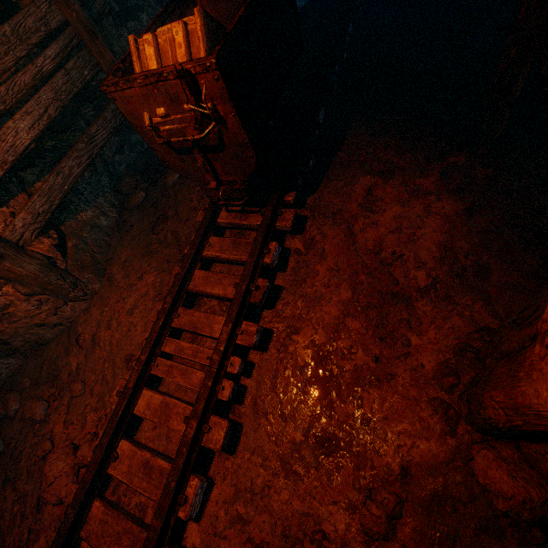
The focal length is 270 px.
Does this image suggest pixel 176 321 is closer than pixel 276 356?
No

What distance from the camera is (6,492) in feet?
8.18

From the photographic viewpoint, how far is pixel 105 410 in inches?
102

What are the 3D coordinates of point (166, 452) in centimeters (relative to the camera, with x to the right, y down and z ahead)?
(-89, 148, 227)

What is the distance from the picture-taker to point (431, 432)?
1.74 metres

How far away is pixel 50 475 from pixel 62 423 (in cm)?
60

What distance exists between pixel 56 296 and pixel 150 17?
472 centimetres

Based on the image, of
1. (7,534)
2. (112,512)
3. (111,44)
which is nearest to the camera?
(112,512)

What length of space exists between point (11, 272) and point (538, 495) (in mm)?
4208

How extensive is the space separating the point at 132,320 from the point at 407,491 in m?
2.89

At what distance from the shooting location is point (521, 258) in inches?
83.8

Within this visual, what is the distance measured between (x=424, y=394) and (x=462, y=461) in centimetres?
39

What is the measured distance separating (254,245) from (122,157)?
3.55 metres

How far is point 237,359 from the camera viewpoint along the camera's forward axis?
2.24 m

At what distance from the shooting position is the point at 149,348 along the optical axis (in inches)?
96.7

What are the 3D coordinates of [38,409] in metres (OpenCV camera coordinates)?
(-2.40, 1.39, 2.80)

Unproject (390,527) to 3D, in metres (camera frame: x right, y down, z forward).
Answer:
(0.68, 1.47, 1.60)

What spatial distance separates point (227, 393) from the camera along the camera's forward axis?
2139 millimetres

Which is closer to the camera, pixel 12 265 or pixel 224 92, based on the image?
pixel 224 92

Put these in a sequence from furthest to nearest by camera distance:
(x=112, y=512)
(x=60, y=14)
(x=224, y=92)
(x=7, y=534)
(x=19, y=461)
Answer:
(x=60, y=14) > (x=19, y=461) > (x=7, y=534) > (x=112, y=512) > (x=224, y=92)

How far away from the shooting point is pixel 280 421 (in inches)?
83.4

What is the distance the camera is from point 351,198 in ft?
9.55

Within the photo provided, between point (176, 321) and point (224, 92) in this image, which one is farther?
point (176, 321)
